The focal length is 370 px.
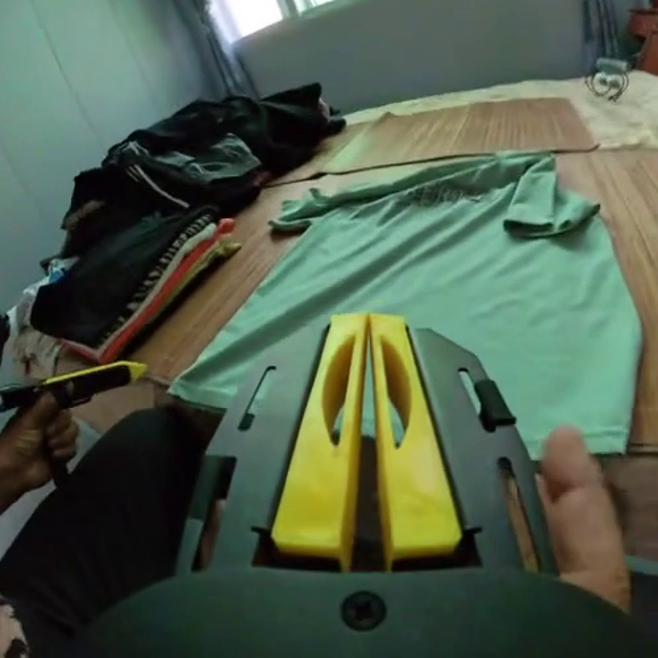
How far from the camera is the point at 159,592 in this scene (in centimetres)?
4.7

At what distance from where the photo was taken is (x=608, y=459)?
232 mm

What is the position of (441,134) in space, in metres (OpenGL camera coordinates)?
(0.321, 0.577, -0.962)

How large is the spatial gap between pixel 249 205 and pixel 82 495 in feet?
2.808

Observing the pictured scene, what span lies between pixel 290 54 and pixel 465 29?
115.6 centimetres

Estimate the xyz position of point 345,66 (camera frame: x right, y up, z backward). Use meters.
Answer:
(0.065, 1.669, -1.995)

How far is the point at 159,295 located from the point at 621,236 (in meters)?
0.790

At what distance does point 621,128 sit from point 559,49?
1331mm

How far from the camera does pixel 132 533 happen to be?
1.132 ft

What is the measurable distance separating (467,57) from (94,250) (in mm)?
2098

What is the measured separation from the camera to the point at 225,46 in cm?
212.7

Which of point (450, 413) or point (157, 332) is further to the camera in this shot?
point (157, 332)

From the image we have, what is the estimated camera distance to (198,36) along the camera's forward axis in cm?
209.3

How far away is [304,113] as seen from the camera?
3.978 ft

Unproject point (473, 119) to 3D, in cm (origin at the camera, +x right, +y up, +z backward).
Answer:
(44.8, 67.9, -100.6)

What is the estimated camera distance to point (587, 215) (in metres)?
0.450

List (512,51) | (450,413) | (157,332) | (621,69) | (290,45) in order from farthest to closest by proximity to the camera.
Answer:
(290,45) → (512,51) → (621,69) → (157,332) → (450,413)

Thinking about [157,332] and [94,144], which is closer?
[157,332]

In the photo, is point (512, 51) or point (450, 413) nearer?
point (450, 413)

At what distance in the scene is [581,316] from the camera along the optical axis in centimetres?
34.3

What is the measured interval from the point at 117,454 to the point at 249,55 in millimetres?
2774

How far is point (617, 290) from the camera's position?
0.345 metres

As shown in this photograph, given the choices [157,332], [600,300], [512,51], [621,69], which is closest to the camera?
[600,300]
